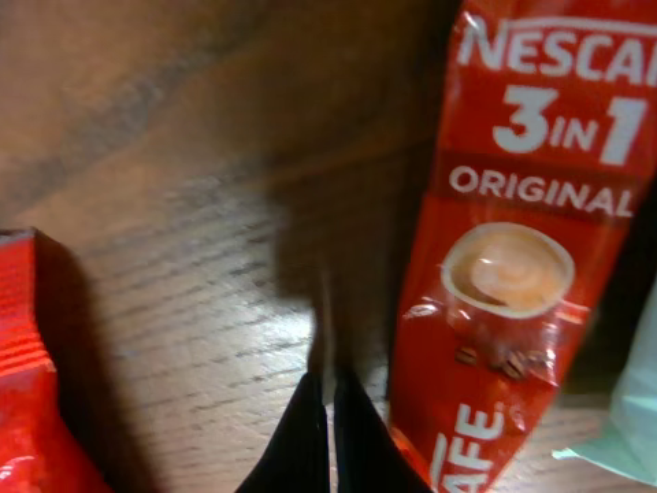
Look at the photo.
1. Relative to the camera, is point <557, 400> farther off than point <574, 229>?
yes
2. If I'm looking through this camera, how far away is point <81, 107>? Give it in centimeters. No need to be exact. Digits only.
8
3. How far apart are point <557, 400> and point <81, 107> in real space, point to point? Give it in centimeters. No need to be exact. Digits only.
11
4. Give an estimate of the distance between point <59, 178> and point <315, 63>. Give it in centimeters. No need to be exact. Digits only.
5
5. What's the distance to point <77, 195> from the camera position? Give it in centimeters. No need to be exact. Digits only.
8
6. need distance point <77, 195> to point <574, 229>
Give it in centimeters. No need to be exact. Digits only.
9
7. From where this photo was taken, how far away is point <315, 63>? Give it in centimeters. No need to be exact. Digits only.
7
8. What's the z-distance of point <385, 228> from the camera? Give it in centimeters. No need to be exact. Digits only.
8
